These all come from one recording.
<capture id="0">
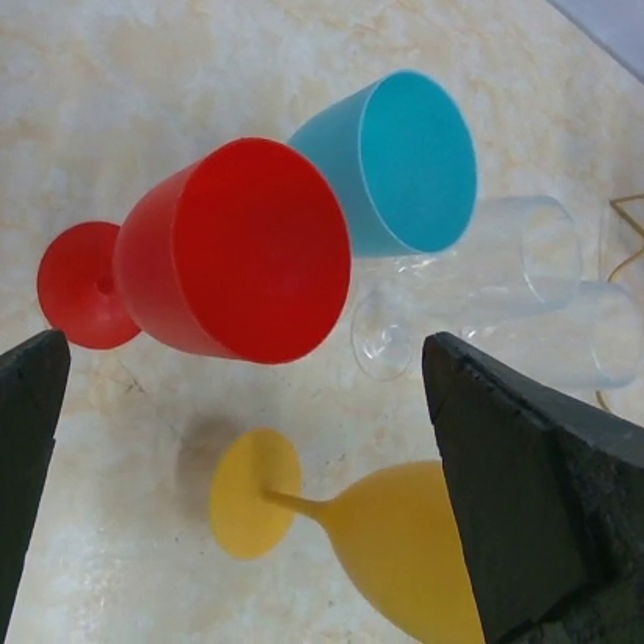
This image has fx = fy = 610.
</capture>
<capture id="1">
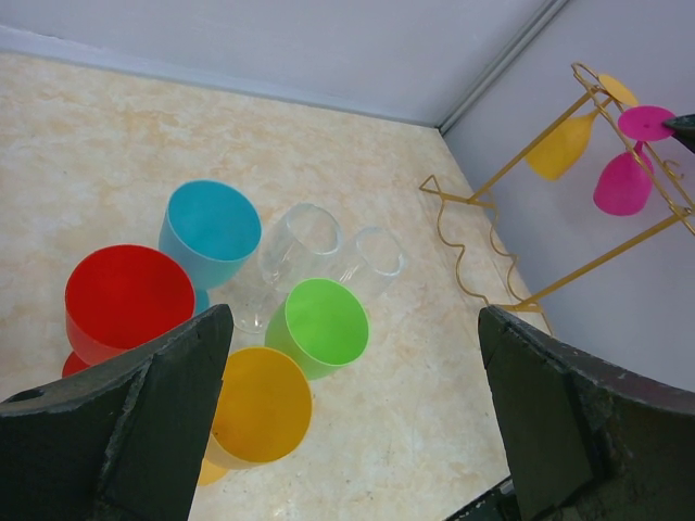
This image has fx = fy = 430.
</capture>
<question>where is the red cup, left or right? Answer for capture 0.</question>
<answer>left</answer>
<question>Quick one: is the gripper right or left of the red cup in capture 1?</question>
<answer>right</answer>
